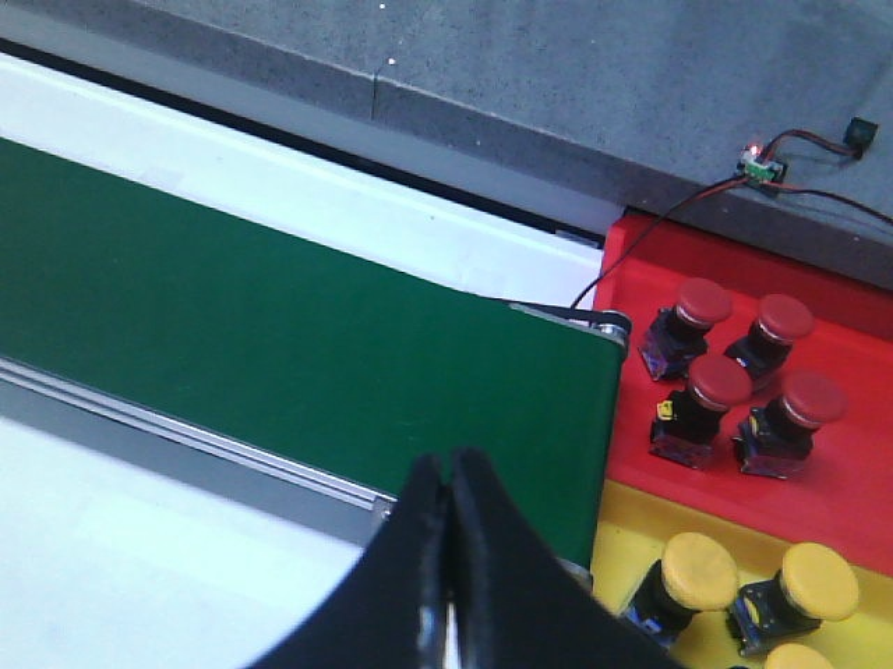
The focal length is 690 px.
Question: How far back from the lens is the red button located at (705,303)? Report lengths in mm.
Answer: About 455 millimetres from the camera.

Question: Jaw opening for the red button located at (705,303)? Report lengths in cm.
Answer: I'd say 3.6 centimetres.

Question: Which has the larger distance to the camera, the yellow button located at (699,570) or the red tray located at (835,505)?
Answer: The red tray lies farther out.

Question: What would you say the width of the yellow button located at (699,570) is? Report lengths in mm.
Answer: Close to 37 millimetres.

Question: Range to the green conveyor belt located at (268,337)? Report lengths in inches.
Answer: Roughly 15.5 inches from the viewpoint.

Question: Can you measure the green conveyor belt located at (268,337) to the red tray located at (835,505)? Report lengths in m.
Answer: Roughly 0.381 metres in a straight line.

